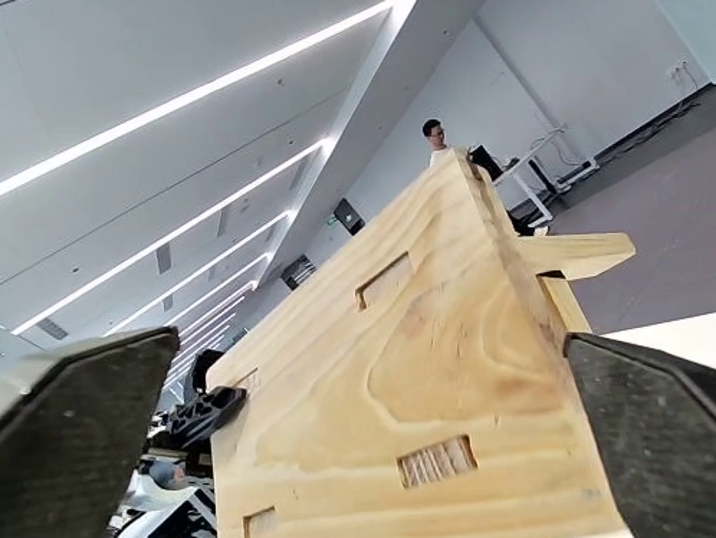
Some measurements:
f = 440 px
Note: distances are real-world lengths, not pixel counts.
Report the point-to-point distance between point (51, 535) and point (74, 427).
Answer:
~1.5 centimetres.
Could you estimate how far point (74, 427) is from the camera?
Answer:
~6.6 centimetres.
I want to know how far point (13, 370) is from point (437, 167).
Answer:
~18.9 centimetres.
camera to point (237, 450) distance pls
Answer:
~29.6 centimetres.
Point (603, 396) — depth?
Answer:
~7.9 centimetres.
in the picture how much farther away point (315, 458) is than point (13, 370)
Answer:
~17.3 centimetres.
